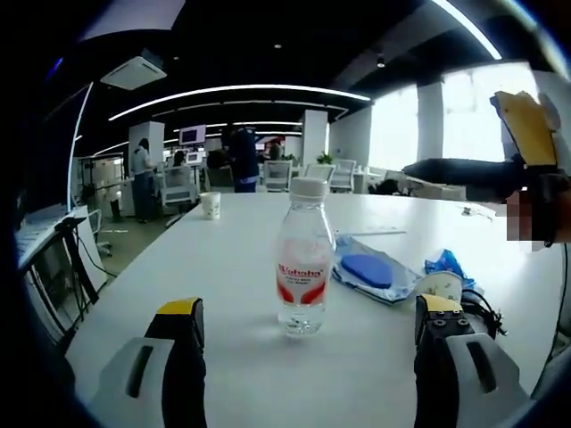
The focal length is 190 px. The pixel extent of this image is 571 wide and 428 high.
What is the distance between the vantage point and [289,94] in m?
4.313

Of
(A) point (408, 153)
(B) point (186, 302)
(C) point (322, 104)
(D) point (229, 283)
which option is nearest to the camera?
(B) point (186, 302)

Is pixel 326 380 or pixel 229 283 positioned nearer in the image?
pixel 326 380

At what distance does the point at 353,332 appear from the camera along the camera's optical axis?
0.660 ft

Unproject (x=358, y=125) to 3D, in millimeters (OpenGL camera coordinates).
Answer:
(1550, 2641, -4645)

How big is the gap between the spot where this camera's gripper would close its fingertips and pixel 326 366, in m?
0.112

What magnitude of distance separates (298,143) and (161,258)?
17.964ft

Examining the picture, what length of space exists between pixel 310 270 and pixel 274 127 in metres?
5.907

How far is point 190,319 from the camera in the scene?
0.074 metres

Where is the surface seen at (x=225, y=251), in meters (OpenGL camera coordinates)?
(-0.170, -0.068, -0.386)

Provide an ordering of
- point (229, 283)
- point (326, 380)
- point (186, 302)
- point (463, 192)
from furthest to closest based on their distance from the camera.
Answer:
point (463, 192)
point (229, 283)
point (326, 380)
point (186, 302)

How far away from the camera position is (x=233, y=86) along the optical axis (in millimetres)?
3145

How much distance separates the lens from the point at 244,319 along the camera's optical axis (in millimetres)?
214

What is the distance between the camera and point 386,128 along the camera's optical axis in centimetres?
355.1

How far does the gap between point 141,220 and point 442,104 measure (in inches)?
208.55

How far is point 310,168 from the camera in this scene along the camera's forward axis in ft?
6.661

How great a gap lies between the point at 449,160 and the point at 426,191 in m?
2.699

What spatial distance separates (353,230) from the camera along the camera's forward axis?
0.539m

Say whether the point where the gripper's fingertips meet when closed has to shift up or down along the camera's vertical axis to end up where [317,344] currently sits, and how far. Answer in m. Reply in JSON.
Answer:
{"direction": "down", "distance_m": 0.094}

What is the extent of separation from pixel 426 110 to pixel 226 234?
11.479 feet

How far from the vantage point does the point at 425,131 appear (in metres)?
2.462

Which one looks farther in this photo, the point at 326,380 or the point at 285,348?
the point at 285,348

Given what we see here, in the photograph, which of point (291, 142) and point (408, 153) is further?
point (291, 142)

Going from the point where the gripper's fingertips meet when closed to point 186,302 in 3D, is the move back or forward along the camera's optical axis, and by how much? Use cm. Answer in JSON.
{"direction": "back", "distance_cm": 3.7}

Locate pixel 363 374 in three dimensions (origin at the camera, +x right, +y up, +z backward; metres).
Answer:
(0.063, -0.161, -0.139)

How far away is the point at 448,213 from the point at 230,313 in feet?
3.622

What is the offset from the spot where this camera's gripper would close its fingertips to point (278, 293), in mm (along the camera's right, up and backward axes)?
(-21, -24, -54)
